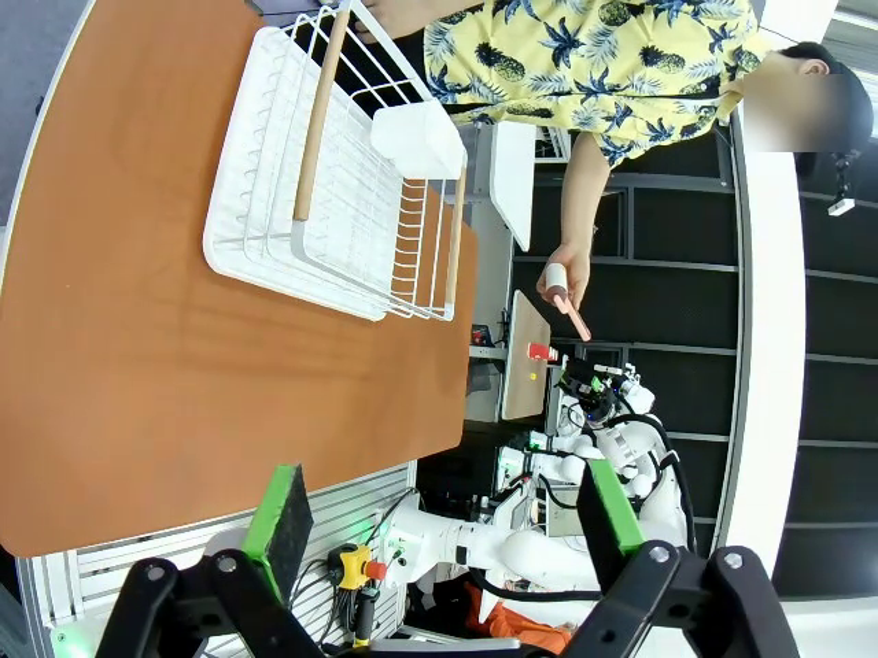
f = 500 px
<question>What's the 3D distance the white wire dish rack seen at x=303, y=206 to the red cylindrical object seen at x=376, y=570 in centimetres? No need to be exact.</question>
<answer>approximately 73 centimeters</answer>
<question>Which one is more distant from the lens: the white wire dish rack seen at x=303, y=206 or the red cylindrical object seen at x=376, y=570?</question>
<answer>the red cylindrical object</answer>
